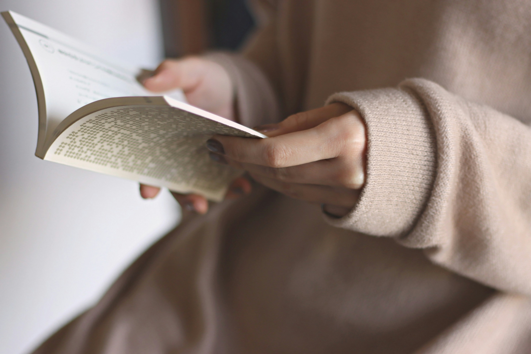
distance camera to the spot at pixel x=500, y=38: 26.7 cm
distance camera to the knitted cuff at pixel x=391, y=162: 22.7 cm
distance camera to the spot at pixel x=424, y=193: 24.0 cm
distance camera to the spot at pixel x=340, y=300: 32.5 cm
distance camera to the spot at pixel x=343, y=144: 21.6 cm
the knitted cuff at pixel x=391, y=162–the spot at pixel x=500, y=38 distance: 12.7 cm
